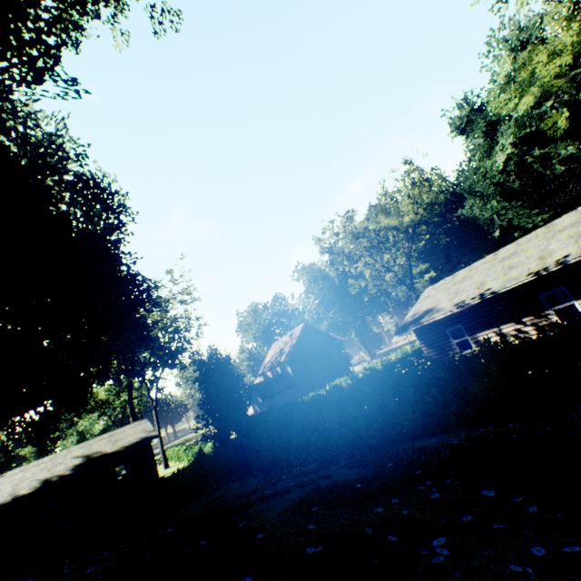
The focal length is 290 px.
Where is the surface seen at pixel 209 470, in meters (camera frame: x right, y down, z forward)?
(-5.79, 12.85, 20.72)

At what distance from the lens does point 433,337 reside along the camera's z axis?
18297 millimetres

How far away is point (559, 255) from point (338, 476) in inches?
543

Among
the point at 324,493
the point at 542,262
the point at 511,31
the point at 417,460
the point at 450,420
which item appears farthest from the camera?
the point at 511,31

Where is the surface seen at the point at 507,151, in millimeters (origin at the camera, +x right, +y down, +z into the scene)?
(31458, -20162, 42031)

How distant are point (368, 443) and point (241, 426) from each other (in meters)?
10.6

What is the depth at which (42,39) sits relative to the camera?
34.9 feet

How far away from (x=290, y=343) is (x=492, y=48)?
52225 mm

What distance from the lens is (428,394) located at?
848 cm

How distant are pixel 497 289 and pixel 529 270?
58.4 inches

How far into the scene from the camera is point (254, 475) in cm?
1834

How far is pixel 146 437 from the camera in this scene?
2672 cm

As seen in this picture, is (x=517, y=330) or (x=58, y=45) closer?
(x=58, y=45)

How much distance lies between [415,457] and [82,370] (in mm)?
30439

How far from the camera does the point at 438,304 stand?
59.3 feet

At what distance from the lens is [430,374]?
29.2 ft

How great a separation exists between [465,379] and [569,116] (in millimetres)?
52672

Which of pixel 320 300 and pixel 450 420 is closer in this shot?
pixel 450 420

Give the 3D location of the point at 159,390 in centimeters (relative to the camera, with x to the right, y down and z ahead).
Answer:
(-1973, 1509, 4369)

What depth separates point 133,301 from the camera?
26.1 metres

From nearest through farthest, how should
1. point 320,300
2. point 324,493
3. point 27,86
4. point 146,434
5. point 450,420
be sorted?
point 324,493 < point 450,420 < point 27,86 < point 146,434 < point 320,300

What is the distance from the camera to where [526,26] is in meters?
39.8
